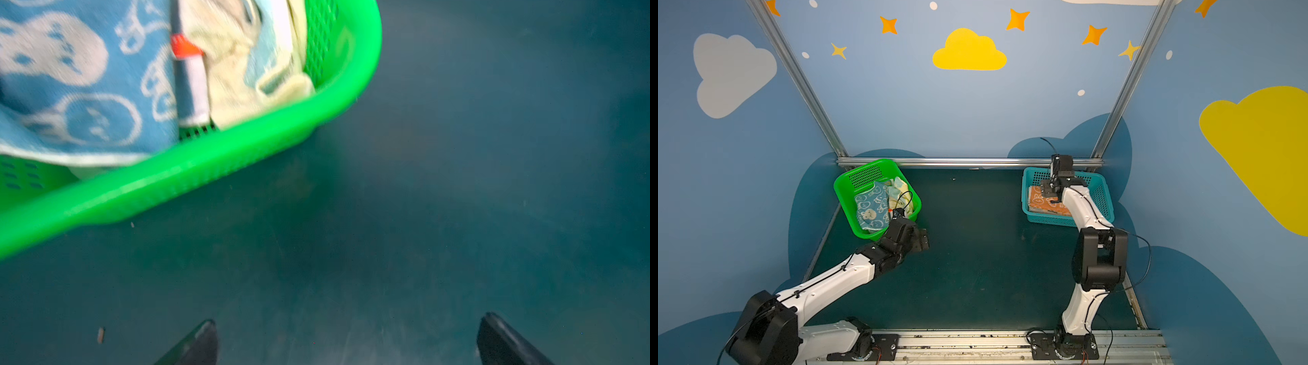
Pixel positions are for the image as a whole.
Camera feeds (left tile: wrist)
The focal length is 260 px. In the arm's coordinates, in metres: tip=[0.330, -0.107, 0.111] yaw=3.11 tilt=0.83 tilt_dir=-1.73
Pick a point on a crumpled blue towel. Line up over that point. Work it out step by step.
Crumpled blue towel: pixel (75, 47)
Where the gripper would land: (326, 298)
Error right in the image: about -0.184 m
Error up in the image: about 0.159 m
Image right, in the arm's axes = (cos(yaw), sin(yaw)) = (cos(3.11), sin(3.11)) = (-1.000, 0.032)
Image up, in the arm's axes = (-sin(yaw), cos(yaw)) = (-0.032, -1.000)
Move = error right * image right + error up * image up = -0.184 * (-1.000, 0.032) + 0.159 * (-0.032, -1.000) = (0.179, -0.165) m
New position = tip + move = (0.330, -0.107) + (0.179, -0.165) = (0.509, -0.272) m
Distance to move = sqrt(0.179^2 + (-0.165)^2) = 0.243 m
Already lined up (within 0.02 m)? 0.243 >= 0.02, so no
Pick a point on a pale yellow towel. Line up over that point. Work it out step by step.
Pale yellow towel: pixel (223, 30)
Where the gripper would land: (326, 298)
Error right in the image: about -0.090 m
Error up in the image: about 0.187 m
Image right, in the arm's axes = (cos(yaw), sin(yaw)) = (cos(3.11), sin(3.11)) = (-1.000, 0.032)
Image up, in the arm's axes = (-sin(yaw), cos(yaw)) = (-0.032, -1.000)
Move = error right * image right + error up * image up = -0.090 * (-1.000, 0.032) + 0.187 * (-0.032, -1.000) = (0.084, -0.190) m
New position = tip + move = (0.330, -0.107) + (0.084, -0.190) = (0.414, -0.297) m
Distance to move = sqrt(0.084^2 + (-0.190)^2) = 0.208 m
Already lined up (within 0.02 m)? 0.208 >= 0.02, so no
